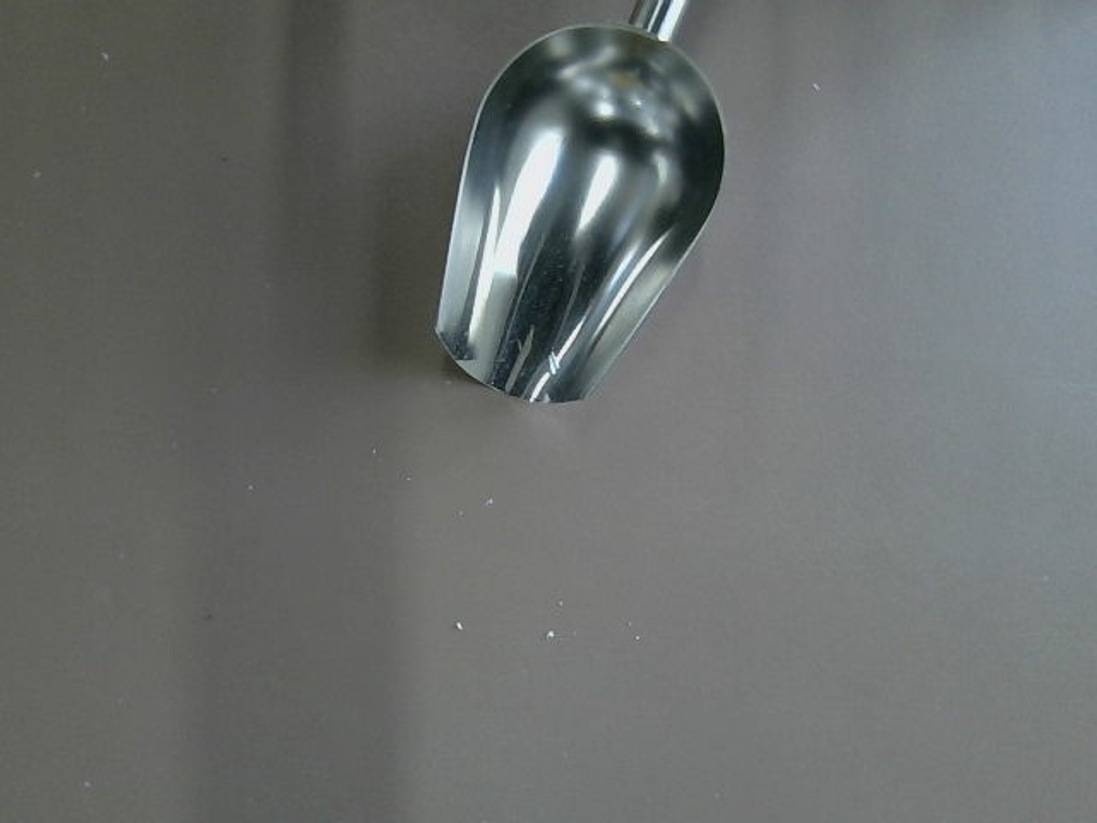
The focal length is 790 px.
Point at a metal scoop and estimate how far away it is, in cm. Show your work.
Position in the image: (595, 150)
Endpoints: (463, 171), (705, 220)
Size in the image = sqrt((705 - 463)^2 + (220 - 171)^2) = 247 px
Physical size: about 9.4 cm
Distance = focal length * physical size / size in the image = 790 * 9.4 / 247 = 30.1 cm
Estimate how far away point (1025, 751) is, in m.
0.351
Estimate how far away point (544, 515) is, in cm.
34.0
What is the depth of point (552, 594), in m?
0.341
